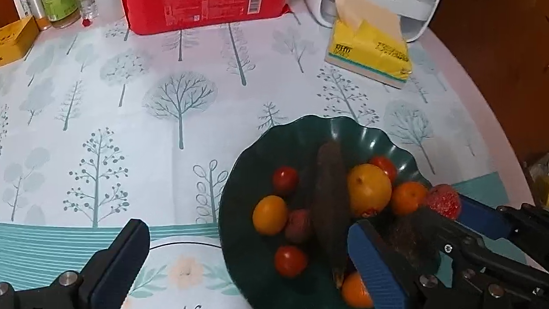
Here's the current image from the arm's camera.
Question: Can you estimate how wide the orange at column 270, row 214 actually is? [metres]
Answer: 0.032 metres.

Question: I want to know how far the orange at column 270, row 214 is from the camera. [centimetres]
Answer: 23.3 centimetres.

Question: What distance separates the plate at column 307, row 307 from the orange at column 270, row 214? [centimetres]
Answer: 9.4 centimetres.

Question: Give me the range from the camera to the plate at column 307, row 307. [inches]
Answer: 8.2 inches.

